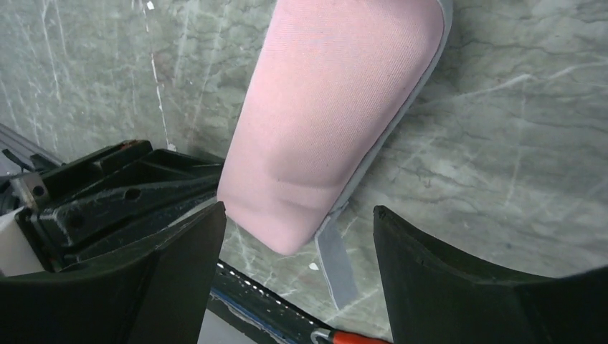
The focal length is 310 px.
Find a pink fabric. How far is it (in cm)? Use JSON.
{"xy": [330, 122], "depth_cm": 13.6}
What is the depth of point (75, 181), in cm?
20.2
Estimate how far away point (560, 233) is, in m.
0.158
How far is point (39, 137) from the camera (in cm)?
48.0
